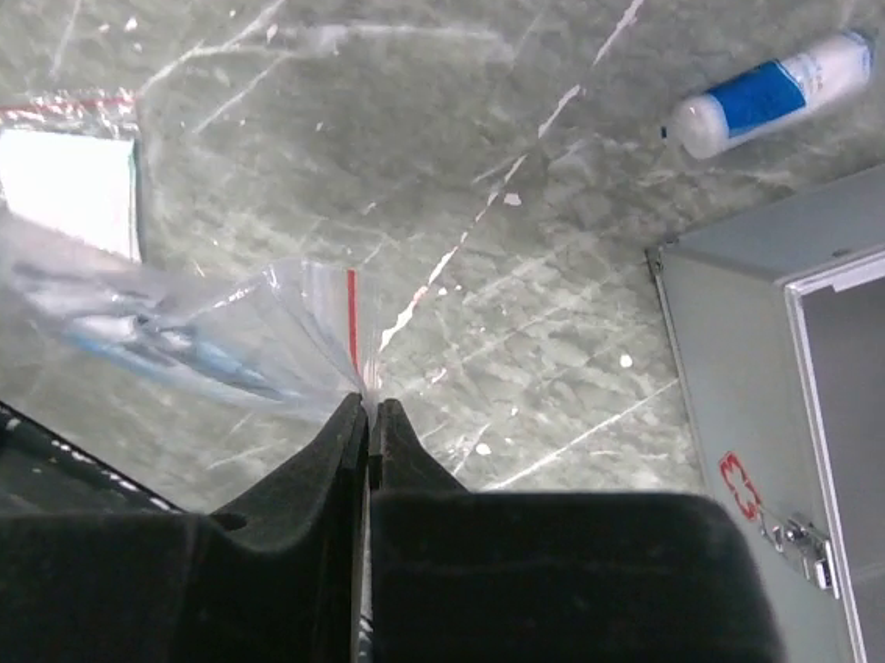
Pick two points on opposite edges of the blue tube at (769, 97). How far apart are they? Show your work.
Actual size ≈ 3.1 cm
Opposite edges: (757, 66), (782, 128)
Size in the image = √((782 − 757)² + (128 − 66)²) = 67 px
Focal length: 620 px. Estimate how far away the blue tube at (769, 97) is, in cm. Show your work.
Distance from the camera = focal length × actual size / size in the image = 620 × 3.1 / 67 = 28.7 cm
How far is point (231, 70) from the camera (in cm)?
29.9
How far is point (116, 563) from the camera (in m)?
0.03
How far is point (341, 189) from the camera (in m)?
0.32
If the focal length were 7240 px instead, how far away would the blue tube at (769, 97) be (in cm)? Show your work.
Distance from the camera = focal length × actual size / size in the image = 7240 × 3.1 / 67 = 335.0 cm
